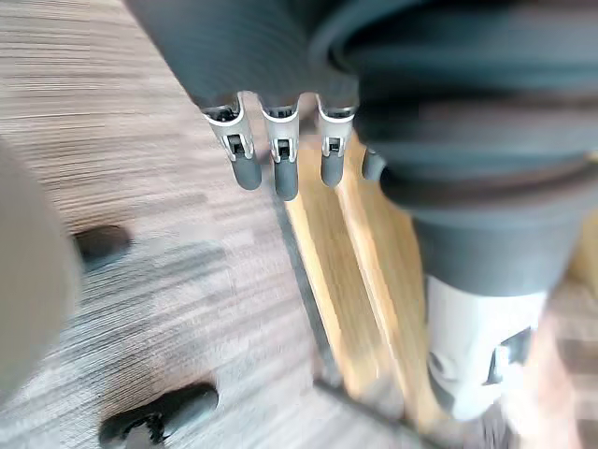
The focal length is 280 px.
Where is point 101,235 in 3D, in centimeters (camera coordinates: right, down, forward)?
(-34.1, 0.4, 46.7)

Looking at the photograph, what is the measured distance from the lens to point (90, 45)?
0.492 meters

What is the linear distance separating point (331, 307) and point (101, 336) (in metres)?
0.401

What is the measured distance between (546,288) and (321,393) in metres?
0.687

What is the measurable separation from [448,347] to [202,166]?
22.50 inches

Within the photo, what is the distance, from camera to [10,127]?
42.5 centimetres

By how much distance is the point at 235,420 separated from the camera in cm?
55.2

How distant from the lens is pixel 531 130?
1.83 inches

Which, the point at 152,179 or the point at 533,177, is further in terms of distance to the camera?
the point at 152,179

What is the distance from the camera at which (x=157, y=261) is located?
0.513 metres

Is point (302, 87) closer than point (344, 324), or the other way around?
point (302, 87)

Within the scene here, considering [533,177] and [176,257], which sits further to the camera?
[176,257]

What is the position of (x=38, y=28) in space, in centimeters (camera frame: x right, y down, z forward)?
(-44.4, -33.9, 45.4)

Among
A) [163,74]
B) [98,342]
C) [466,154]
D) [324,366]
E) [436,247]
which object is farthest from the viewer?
[324,366]

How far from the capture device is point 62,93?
465 millimetres

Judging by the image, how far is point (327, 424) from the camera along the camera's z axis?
652 millimetres

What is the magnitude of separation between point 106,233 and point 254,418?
451mm

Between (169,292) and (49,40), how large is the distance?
469 mm

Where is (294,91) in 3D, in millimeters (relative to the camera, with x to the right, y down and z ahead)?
(-3, -34, 67)

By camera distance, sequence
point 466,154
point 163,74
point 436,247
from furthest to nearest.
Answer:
1. point 163,74
2. point 436,247
3. point 466,154

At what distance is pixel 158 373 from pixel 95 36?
1.994 feet

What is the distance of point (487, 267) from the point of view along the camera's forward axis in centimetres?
6.3

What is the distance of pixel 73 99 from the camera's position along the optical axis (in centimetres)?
47.2
